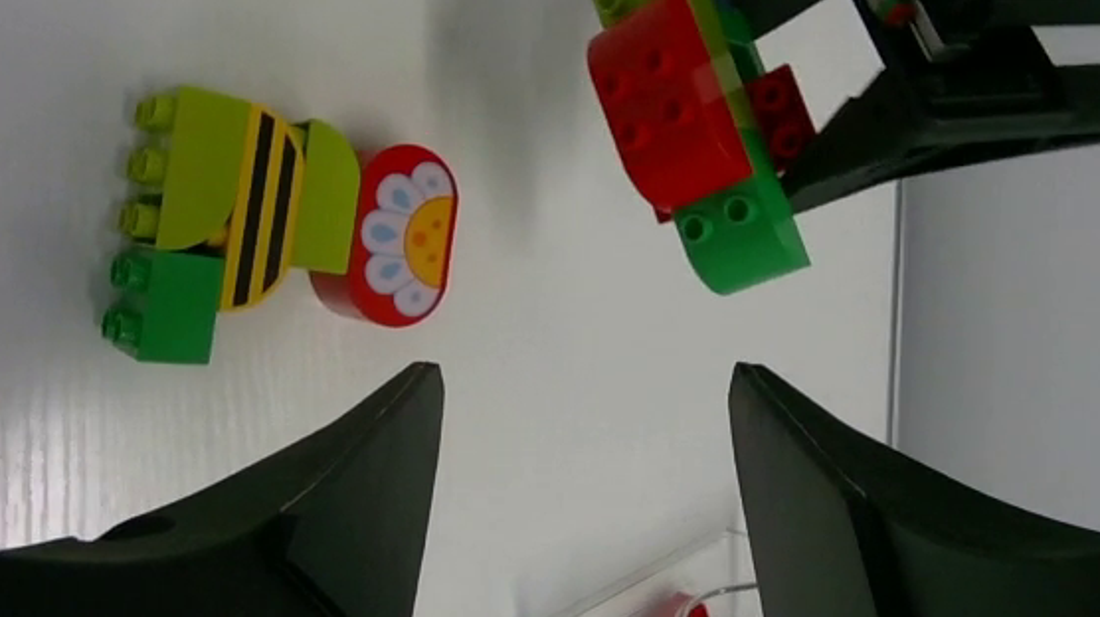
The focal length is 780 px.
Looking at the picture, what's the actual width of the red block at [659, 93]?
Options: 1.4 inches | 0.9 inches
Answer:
1.4 inches
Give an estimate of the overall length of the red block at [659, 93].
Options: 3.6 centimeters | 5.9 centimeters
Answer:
5.9 centimeters
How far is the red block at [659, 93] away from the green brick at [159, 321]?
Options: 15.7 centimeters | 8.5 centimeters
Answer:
15.7 centimeters
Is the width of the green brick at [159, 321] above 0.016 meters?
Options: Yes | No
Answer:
Yes
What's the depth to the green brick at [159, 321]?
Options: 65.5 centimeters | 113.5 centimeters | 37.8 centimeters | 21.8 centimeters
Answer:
21.8 centimeters
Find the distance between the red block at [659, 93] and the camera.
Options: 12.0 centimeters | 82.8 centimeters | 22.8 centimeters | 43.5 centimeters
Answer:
22.8 centimeters
